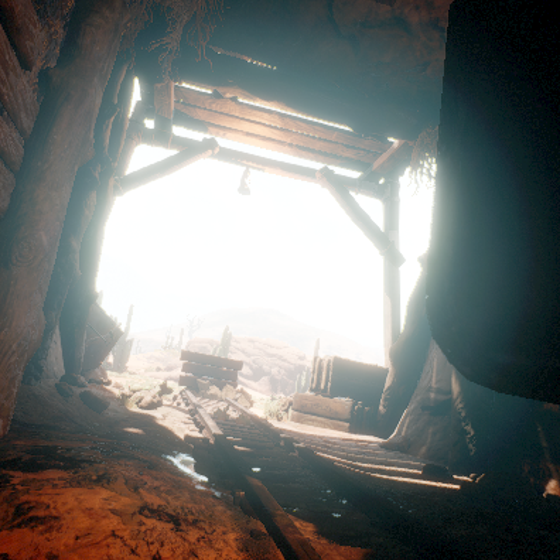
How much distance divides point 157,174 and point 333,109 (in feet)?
10.2

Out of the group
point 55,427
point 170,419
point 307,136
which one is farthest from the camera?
point 307,136

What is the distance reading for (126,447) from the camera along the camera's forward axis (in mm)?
2715

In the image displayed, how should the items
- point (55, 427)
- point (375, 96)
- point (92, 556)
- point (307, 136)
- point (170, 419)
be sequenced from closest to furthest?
point (92, 556)
point (55, 427)
point (170, 419)
point (375, 96)
point (307, 136)

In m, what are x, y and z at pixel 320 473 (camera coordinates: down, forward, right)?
(1.37, 3.31, 0.27)

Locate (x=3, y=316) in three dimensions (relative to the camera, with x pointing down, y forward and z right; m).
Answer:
(0.19, 2.32, -1.49)

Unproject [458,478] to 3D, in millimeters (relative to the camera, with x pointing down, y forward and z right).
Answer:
(1920, 4625, 1716)

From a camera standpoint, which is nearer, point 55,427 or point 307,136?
point 55,427

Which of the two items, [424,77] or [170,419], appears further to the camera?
[424,77]

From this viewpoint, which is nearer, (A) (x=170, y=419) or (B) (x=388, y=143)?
(A) (x=170, y=419)

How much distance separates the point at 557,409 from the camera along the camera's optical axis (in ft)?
15.2

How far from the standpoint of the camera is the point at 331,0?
4.38m

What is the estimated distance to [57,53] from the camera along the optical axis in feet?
11.9

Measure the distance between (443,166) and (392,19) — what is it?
177 inches

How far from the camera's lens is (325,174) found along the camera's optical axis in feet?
26.0

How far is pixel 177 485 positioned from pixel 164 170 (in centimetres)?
600

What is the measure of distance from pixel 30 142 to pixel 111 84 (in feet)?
8.45

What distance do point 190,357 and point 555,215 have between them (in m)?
8.13

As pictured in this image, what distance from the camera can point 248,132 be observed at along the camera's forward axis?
7601 millimetres

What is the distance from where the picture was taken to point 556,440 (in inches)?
180

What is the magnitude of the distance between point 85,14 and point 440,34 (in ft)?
11.7

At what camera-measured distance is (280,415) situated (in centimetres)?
720

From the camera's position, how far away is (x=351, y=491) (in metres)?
2.81
